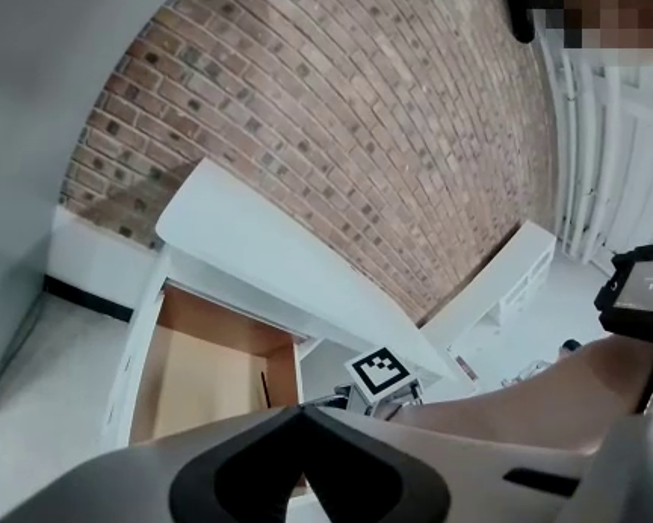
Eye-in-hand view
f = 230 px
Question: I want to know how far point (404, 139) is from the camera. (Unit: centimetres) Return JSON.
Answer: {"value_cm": 90.8}

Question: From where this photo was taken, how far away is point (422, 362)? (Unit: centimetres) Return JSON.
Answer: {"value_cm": 66.5}

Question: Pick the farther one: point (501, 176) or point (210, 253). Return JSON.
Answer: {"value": "point (501, 176)"}

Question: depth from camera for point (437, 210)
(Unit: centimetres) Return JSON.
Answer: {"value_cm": 119.2}

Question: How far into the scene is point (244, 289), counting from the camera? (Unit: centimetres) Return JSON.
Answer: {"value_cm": 31.7}

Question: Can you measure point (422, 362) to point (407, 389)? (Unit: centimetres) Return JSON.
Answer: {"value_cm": 50.8}

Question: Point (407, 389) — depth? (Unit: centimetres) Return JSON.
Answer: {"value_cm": 23.6}

